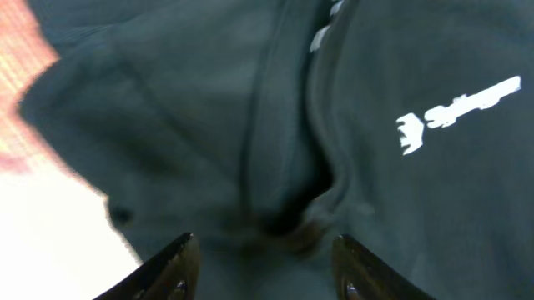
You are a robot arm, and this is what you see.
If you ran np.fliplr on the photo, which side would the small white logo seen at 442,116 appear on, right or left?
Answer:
left
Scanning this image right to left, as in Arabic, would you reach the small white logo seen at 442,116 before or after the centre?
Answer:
before
